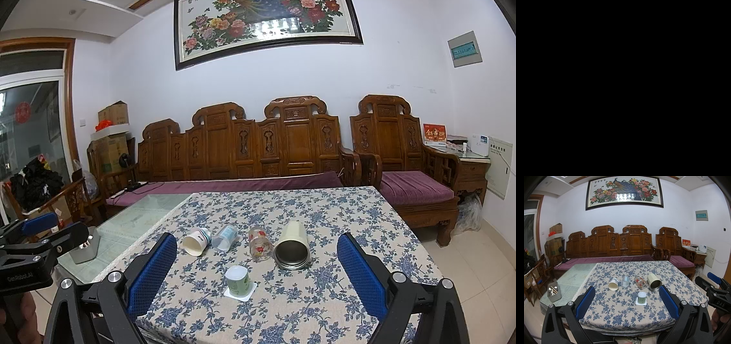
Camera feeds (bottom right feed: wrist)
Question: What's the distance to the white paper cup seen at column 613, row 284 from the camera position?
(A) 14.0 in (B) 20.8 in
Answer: B

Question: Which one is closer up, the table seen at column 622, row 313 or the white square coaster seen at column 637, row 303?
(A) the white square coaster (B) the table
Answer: B

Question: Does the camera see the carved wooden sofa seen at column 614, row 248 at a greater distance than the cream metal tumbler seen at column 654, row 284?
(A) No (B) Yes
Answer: B

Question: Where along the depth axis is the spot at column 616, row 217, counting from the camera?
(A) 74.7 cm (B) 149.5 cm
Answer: B

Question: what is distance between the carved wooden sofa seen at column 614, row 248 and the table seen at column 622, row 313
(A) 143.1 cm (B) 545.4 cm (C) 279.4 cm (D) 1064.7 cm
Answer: A

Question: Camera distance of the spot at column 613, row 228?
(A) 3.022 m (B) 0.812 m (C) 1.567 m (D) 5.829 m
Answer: C

